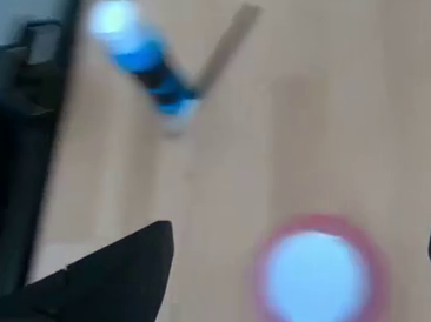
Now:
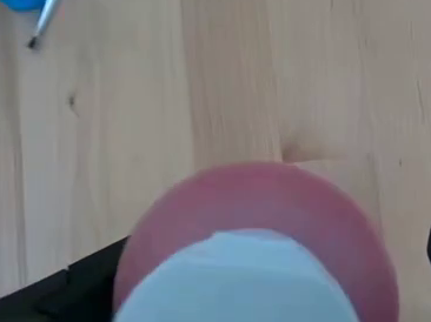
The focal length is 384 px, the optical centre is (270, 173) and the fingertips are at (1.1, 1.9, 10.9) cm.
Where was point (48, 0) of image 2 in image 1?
[188, 108]
